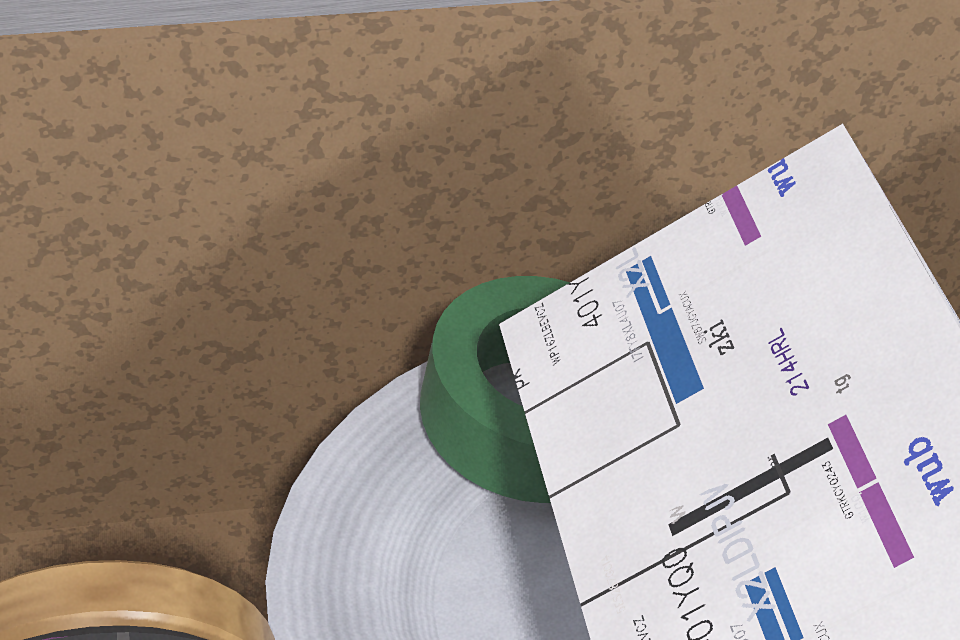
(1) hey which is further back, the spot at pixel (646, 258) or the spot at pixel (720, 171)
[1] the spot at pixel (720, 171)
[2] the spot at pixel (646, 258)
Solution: 1
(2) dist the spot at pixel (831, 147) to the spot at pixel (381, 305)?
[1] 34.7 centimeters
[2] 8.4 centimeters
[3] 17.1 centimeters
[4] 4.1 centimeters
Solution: 3
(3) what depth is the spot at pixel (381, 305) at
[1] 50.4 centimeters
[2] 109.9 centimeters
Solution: 1
